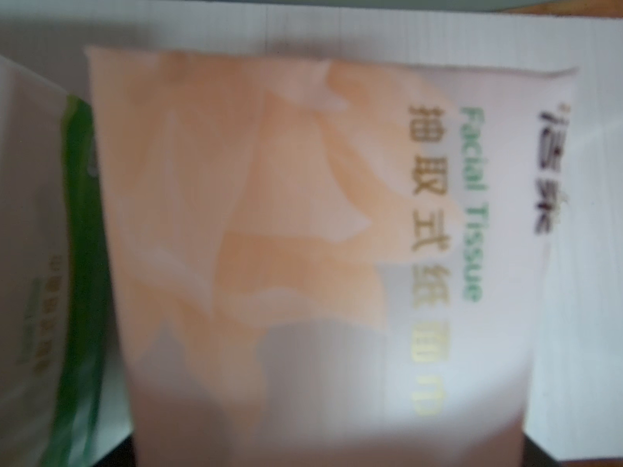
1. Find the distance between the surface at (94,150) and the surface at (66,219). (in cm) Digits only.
2.5
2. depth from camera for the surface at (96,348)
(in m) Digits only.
0.107
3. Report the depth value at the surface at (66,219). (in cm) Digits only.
8.9
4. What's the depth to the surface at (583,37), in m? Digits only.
0.124
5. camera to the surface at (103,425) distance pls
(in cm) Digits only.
11.1
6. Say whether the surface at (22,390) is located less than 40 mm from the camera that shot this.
no
